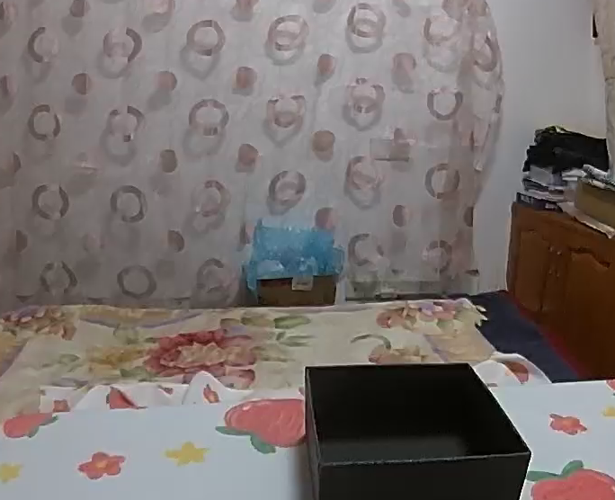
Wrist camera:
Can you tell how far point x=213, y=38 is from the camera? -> 2.03 metres.
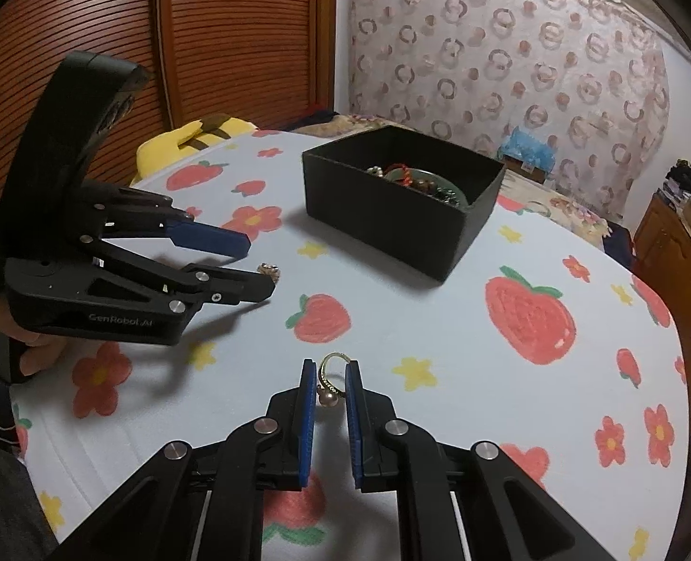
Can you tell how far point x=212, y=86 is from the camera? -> 0.74 metres.
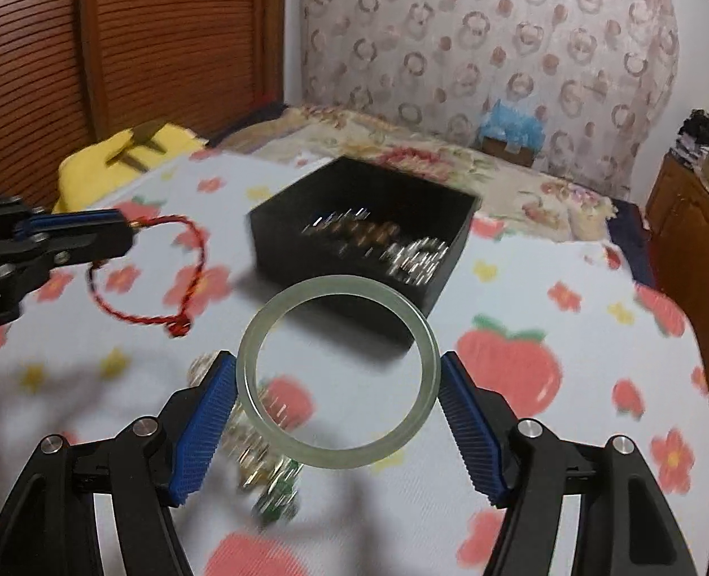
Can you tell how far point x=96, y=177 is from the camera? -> 0.49 metres.
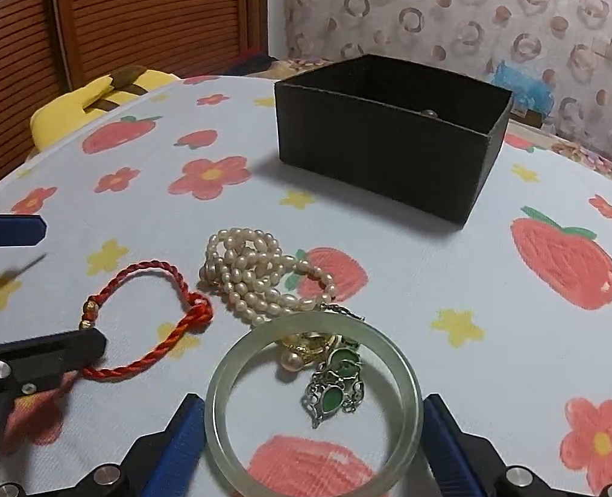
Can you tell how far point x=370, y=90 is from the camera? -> 0.30 metres.
